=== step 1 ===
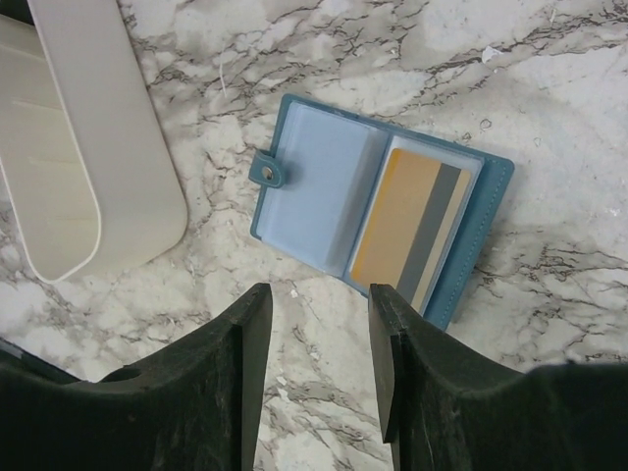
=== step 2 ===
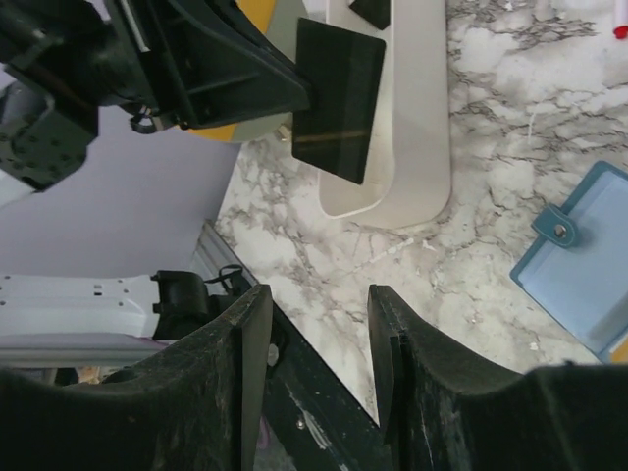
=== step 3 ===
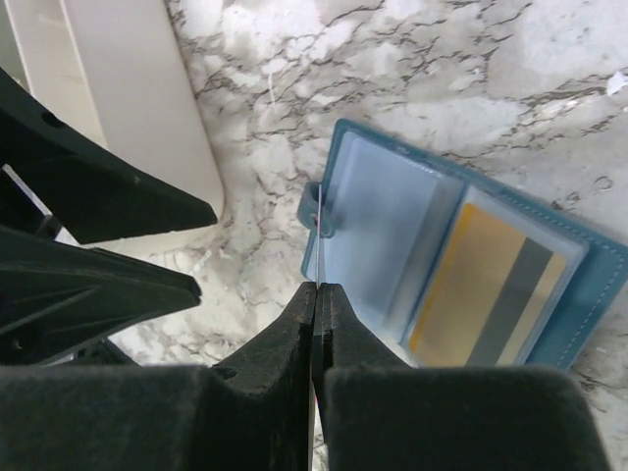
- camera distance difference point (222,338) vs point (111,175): 17 centimeters
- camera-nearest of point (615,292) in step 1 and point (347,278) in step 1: point (615,292) in step 1
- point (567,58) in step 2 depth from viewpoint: 31 centimeters
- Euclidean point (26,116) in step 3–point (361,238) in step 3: 16 centimeters
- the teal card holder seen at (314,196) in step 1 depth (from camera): 27 centimeters
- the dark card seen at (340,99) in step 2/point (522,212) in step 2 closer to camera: the dark card seen at (340,99) in step 2
